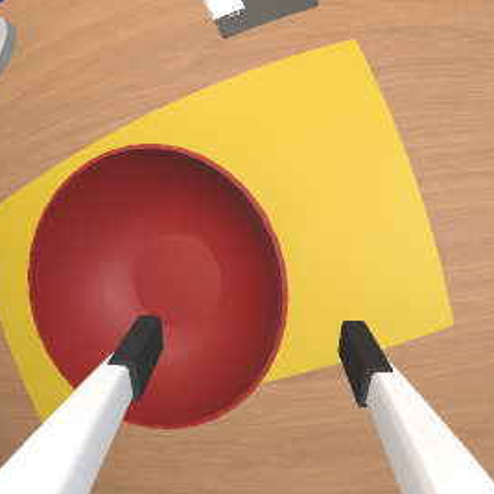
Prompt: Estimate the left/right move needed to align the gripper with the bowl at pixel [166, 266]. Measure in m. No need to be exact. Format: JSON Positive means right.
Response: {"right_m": -0.07}

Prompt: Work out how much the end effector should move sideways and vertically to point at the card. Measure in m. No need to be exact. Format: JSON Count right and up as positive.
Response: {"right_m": 0.01, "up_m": 0.20}

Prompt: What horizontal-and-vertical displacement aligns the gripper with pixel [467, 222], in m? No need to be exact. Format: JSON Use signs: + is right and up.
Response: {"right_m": 0.16, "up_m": 0.03}

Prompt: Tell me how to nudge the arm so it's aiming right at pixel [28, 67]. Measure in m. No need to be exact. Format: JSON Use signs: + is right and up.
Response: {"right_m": -0.23, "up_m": 0.18}

